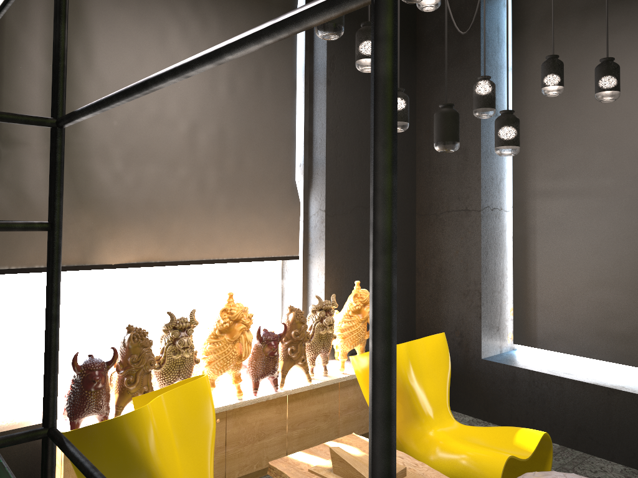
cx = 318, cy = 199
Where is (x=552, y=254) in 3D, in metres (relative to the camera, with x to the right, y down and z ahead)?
(1.91, 0.45, 4.50)

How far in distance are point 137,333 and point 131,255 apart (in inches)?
30.1

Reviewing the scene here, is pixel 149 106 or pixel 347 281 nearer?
pixel 149 106

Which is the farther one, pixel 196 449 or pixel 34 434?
pixel 196 449

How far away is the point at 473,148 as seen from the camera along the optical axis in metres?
4.61

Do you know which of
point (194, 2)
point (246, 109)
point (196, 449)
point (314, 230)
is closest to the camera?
point (196, 449)

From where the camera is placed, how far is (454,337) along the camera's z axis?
4692 millimetres

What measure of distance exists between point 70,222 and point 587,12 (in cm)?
410

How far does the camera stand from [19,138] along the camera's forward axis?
3126 mm

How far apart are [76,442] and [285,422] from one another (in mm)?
1649

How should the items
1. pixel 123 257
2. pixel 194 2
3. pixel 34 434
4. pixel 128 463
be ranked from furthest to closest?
pixel 194 2 → pixel 123 257 → pixel 128 463 → pixel 34 434

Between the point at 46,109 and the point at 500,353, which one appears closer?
the point at 46,109

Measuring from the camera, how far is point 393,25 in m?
0.24

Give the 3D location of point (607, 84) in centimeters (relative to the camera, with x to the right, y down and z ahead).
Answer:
(154, -61, 294)

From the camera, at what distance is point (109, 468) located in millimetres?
2065

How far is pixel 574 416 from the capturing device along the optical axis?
391 cm

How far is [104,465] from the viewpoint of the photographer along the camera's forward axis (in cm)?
207

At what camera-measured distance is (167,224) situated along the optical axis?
12.1 feet

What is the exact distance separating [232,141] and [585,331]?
3.08 meters

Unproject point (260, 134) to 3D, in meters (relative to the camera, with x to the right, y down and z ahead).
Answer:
(-0.45, -0.49, 4.21)

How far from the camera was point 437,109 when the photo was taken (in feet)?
16.1

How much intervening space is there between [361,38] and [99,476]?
94.6 inches

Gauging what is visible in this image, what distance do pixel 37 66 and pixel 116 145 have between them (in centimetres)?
63
